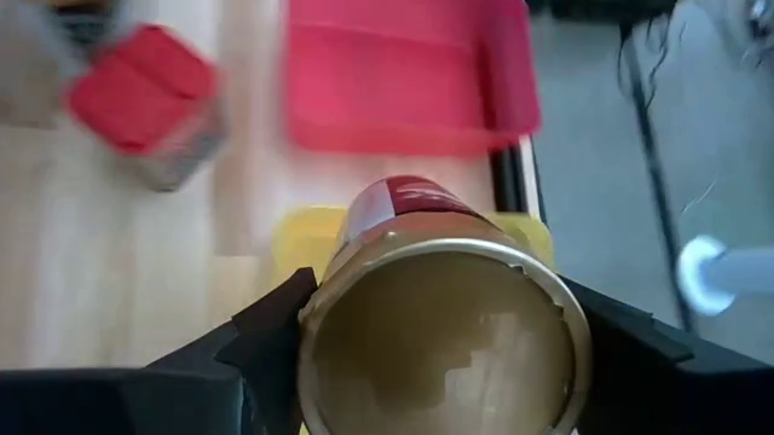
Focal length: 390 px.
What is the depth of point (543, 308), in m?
0.079
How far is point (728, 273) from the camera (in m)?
1.463
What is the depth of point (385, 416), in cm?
8.5
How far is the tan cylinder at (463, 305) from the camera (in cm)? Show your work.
True size ≈ 5.4 cm
Edge pixels: (307, 305), (578, 305)
Apparent size = 578 - 307 = 271 px
Distance from the camera = focal length × true size / apparent size = 390 × 5.4 / 271 = 7.8 cm
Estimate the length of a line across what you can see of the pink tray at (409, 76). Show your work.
True size ≈ 19.2 cm
Edge pixels: (286, 77), (533, 77)
Apparent size = 533 - 286 = 247 px
